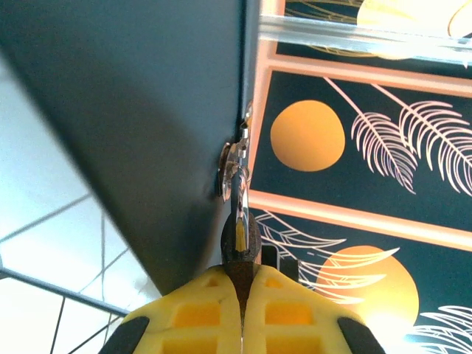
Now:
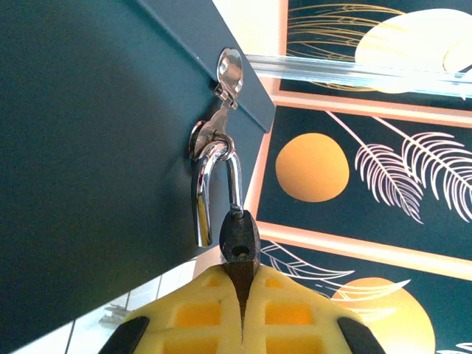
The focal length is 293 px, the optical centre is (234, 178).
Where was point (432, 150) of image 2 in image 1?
[429, 119]
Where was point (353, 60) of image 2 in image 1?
[355, 22]
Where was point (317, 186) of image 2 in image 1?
[312, 155]
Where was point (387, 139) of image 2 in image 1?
[385, 108]
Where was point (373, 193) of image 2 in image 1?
[368, 163]
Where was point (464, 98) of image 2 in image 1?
[466, 66]
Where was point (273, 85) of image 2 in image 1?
[270, 49]
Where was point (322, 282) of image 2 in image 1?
[314, 250]
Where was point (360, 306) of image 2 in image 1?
[349, 273]
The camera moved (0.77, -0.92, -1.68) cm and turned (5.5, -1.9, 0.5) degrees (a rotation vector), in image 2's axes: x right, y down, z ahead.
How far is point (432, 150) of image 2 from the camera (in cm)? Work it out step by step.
Match in image 1: (429, 119)
Lens distortion: small
Corrected for the turn = (429, 119) rotated by (-5.5, 1.9, -0.5) degrees = (440, 145)
Parallax in x = 440 - 432 = 8 px, too small to triangulate
Depth by eye ≈ 68.7 cm
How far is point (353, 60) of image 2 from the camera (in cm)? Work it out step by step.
Match in image 1: (355, 22)
Lens distortion: small
Corrected for the turn = (355, 22) rotated by (-5.5, 1.9, -0.5) degrees = (360, 54)
Parallax in x = 360 - 353 = 7 px, too small to triangulate
Depth by eye ≈ 71.9 cm
